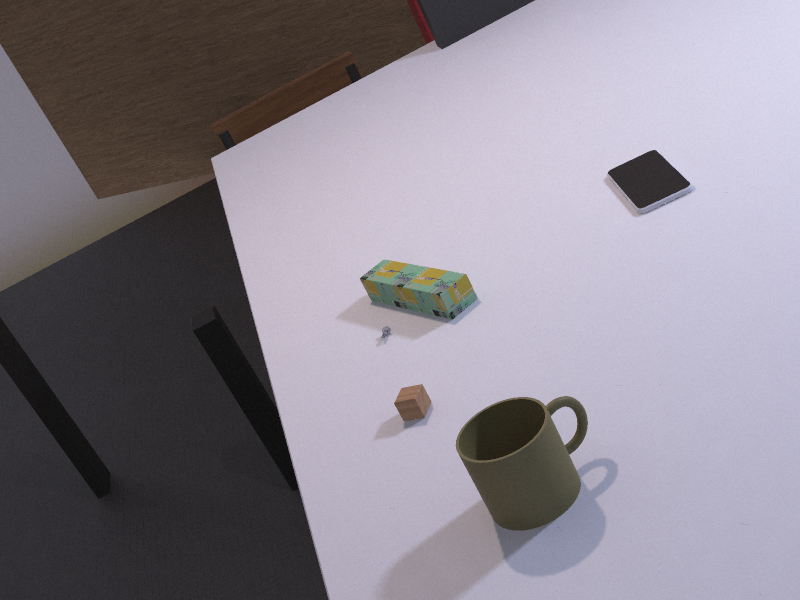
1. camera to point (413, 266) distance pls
5.1 feet.
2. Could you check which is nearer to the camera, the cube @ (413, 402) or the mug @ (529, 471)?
The mug.
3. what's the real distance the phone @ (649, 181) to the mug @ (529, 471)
2.0 feet.
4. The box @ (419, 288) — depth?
4.8 feet.
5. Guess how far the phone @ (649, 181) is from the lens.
5.0 feet.
